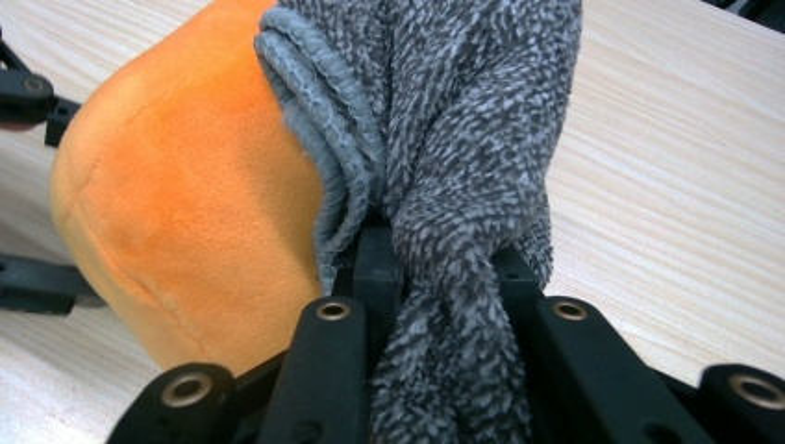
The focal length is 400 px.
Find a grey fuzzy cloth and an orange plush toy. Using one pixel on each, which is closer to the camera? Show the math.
Grey fuzzy cloth: at (421, 84), depth ≈ 8.5 cm
Orange plush toy: at (186, 185), depth ≈ 11.3 cm
Compare the depths: 8.5 < 11.3
Answer: grey fuzzy cloth
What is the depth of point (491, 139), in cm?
8.1
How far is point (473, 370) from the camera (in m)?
0.067
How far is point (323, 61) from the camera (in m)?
0.089
